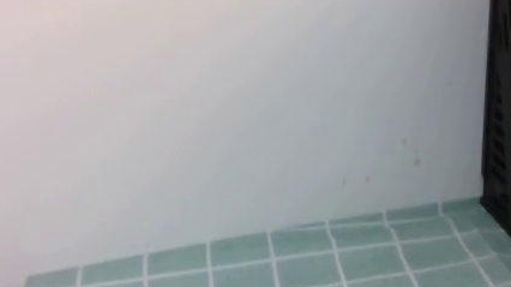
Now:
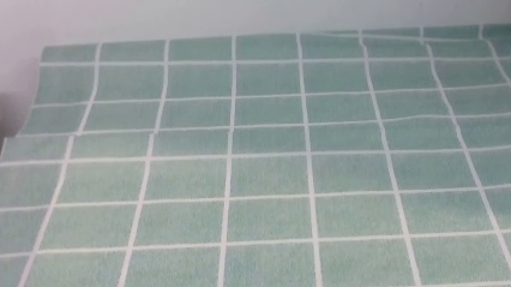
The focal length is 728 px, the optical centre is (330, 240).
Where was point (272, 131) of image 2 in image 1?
out of view
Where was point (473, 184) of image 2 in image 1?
out of view
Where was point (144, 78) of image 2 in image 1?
out of view
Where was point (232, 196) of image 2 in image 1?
out of view
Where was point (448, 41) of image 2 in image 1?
[410, 222]
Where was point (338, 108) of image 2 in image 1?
out of view
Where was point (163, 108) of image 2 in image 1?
out of view
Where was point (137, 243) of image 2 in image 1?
out of view
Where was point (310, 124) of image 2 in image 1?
out of view
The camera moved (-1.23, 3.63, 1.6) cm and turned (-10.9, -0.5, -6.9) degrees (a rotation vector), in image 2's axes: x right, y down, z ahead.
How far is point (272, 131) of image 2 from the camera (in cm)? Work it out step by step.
In image 1: out of view, so can't triangulate
Estimated depth ≈ 47.8 cm
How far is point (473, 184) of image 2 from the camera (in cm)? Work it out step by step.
In image 1: out of view, so can't triangulate
Estimated depth ≈ 43.0 cm
